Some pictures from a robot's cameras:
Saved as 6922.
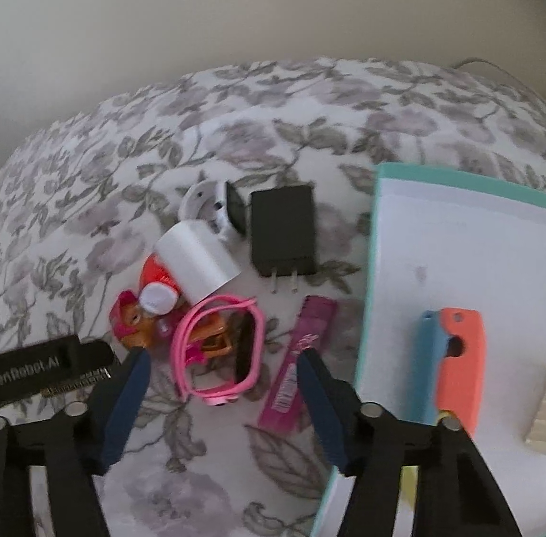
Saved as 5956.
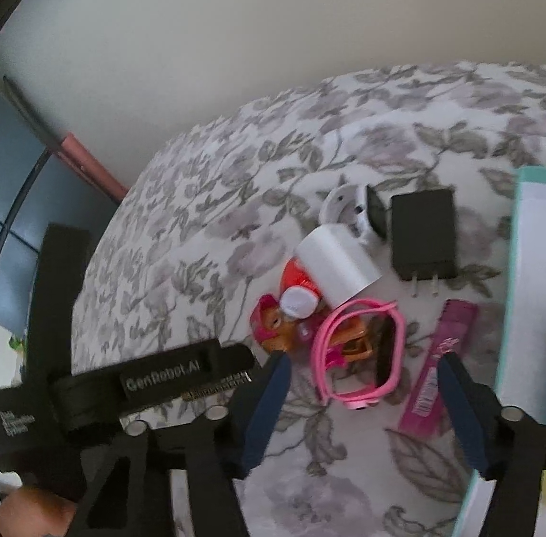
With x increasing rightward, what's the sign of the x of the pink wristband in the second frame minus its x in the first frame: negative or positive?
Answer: Positive
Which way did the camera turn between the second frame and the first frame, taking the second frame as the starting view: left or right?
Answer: Right
